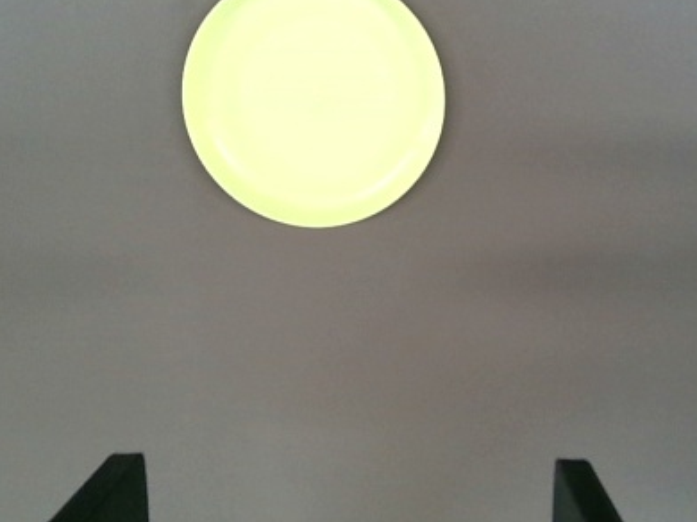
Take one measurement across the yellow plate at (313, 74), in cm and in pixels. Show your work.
True size ≈ 18.6 cm
Opposite edges: (183, 96), (444, 96)
Size in the image = 444 - 183 = 261 px
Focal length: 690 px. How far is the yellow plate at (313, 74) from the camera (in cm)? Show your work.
Depth = focal length × true size / size in the image = 690 × 18.6 / 261 = 49.2 cm
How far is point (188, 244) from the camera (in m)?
0.536
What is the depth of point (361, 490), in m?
0.617
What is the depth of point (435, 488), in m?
0.620
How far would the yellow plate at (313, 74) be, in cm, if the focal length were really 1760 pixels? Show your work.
Depth = focal length × true size / size in the image = 1760 × 18.6 / 261 = 125.4 cm
